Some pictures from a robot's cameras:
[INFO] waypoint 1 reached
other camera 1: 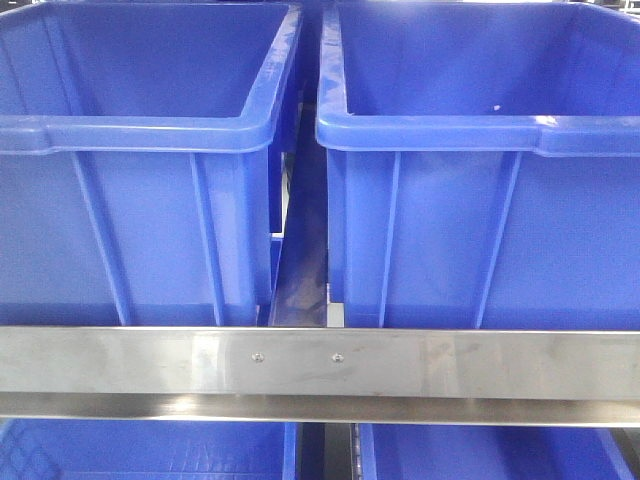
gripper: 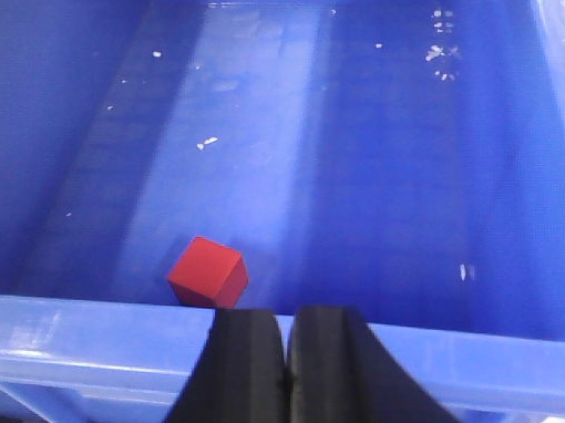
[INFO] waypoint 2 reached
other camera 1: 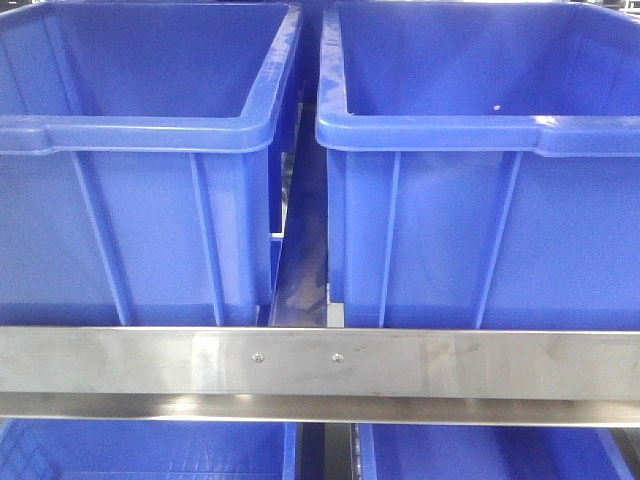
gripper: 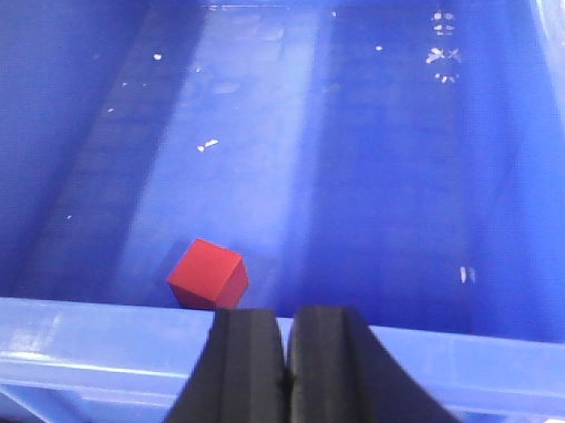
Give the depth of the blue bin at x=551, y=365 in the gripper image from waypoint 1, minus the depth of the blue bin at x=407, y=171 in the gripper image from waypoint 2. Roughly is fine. -27cm
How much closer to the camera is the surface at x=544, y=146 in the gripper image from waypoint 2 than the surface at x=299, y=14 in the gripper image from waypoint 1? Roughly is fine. 32cm
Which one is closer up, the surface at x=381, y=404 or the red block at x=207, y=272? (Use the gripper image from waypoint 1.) the surface at x=381, y=404
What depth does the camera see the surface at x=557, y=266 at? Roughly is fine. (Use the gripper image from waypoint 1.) 22cm
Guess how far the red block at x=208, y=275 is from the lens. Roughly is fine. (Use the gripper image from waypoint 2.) 33cm
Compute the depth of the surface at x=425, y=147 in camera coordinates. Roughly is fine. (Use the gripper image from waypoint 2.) 44cm
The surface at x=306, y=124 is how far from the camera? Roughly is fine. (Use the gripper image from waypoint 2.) 47cm
